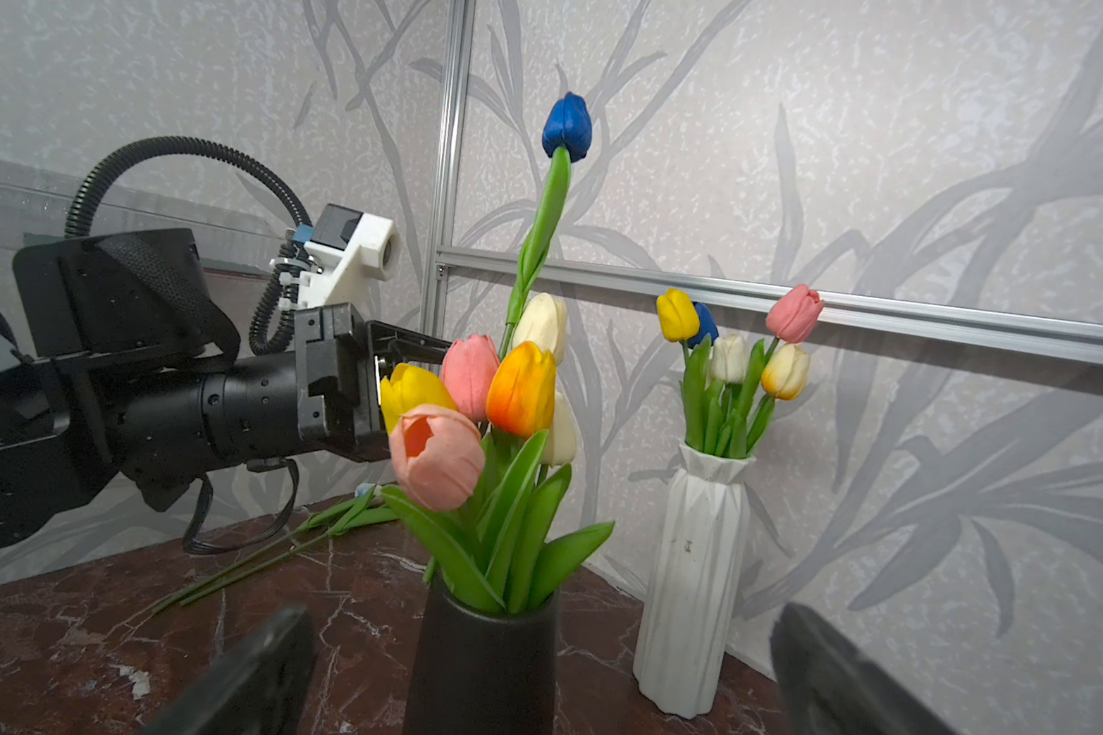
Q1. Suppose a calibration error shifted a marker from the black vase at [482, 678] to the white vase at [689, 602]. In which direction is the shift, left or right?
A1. right

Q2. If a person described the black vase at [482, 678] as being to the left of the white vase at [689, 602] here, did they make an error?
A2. no

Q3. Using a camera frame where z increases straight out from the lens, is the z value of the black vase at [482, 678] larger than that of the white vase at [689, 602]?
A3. no

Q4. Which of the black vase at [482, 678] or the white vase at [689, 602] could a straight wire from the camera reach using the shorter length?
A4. the black vase

